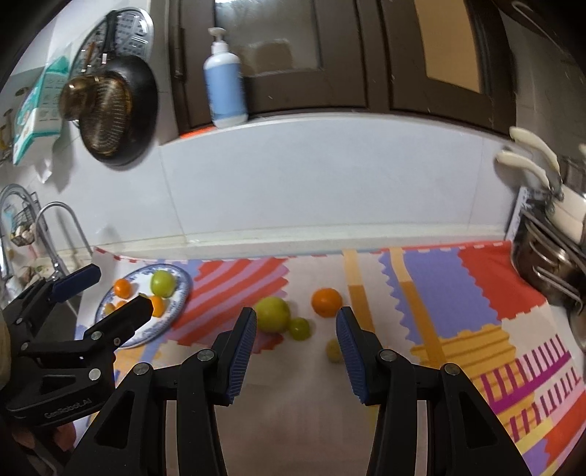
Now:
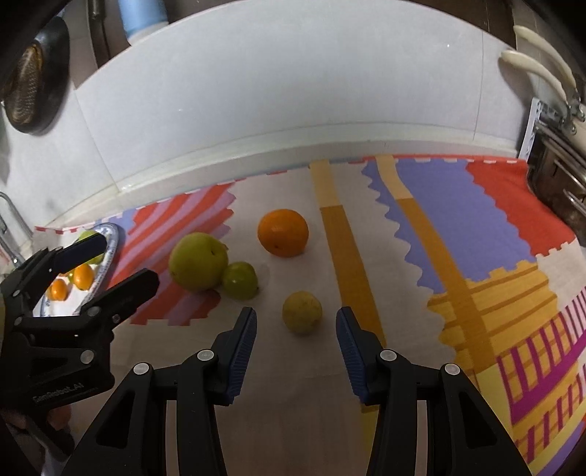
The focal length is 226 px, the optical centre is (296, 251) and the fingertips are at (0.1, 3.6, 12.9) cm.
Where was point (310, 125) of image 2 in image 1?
[346, 223]
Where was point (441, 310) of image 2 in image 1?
[418, 354]
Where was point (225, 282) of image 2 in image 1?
[290, 330]
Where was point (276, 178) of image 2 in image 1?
[318, 260]
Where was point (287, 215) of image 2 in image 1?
[330, 292]
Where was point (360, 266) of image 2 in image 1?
[371, 326]
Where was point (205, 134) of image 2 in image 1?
[269, 217]
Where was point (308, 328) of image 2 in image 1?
[339, 358]
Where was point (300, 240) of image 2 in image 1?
[336, 307]
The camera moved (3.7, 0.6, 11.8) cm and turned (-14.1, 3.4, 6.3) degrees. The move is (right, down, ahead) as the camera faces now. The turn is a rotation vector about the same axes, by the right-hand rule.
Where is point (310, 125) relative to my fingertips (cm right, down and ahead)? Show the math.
Match in image 1: (346, 223)
Lens distortion: too large to triangulate
Depth: about 24.9 cm
Right of the camera: about 1.8 cm
Down from the camera: about -15.8 cm
From the fingertips = (right, down, depth) - fingertips = (1.8, -15.8, 24.9) - (0.1, 3.6, 12.9) = (1.7, -19.4, 12.0) cm
Is that point where the fingertips would close? no
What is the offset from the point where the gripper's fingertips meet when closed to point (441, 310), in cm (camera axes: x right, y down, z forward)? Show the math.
Match in image 1: (418, 354)
Lens distortion: too large to triangulate
Depth: about 14.3 cm
Right of the camera: about 11.1 cm
Down from the camera: about 4.5 cm
From the fingertips = (right, down, depth) - fingertips = (11.1, 4.5, 14.3) - (0.1, 3.6, 12.9) = (11.0, 0.9, 1.4) cm
Is that point where the fingertips would close? no
